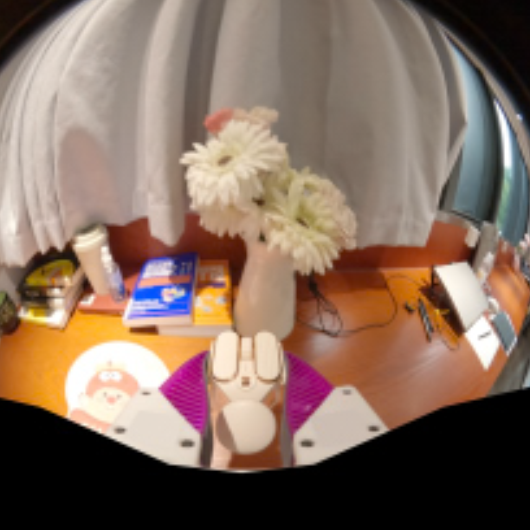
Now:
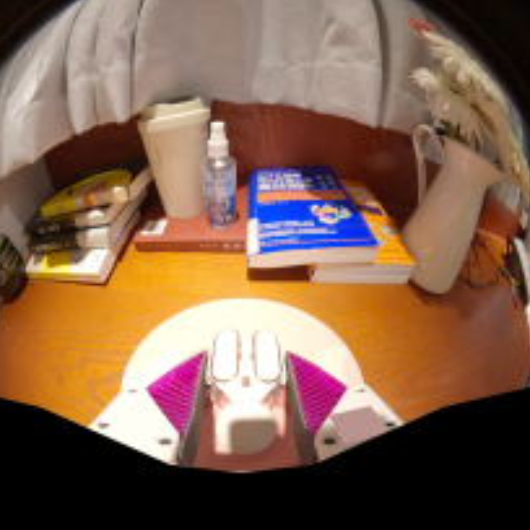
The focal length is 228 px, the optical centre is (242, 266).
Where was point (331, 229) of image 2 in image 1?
[165, 305]
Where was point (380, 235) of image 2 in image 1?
[211, 304]
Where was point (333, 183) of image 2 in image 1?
[190, 268]
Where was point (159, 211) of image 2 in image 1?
[91, 289]
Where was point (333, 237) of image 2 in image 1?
[164, 311]
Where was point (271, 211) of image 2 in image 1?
[142, 293]
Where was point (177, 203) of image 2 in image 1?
[98, 287]
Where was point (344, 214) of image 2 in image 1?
[180, 294]
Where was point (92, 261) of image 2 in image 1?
[56, 316]
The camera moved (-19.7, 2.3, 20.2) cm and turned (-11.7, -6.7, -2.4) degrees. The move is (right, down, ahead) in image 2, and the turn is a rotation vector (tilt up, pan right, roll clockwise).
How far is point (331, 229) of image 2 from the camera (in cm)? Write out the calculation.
Match in image 1: (165, 305)
Lens distortion: too large to triangulate
Estimated depth ~ 24.0 cm
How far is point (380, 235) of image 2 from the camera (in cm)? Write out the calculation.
Match in image 1: (211, 304)
Lens distortion: too large to triangulate
Estimated depth ~ 26.5 cm
